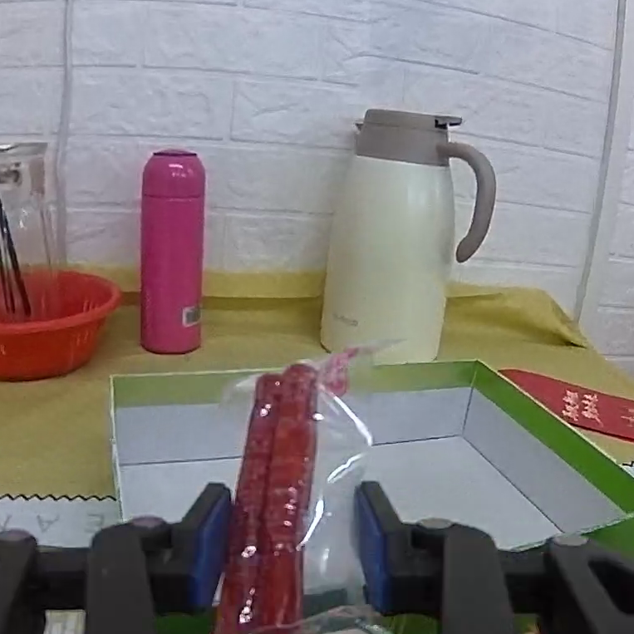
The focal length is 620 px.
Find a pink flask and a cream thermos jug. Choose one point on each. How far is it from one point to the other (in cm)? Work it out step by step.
Pink flask: pixel (174, 177), depth: about 56.1 cm
Cream thermos jug: pixel (392, 233), depth: about 59.5 cm
Offset in the image plane: about 21.4 cm
Depth offset = 59.5 - 56.1 = 3.4 cm
Straight-line distance = sqrt(offset in the image plane^2 + depth offset^2) = sqrt(21.4^2 + 3.4^2) = 21.7 cm
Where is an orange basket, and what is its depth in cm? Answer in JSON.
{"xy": [55, 346], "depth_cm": 51.1}
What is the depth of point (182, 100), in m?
0.614
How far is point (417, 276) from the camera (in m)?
0.610
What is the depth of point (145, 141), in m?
0.622
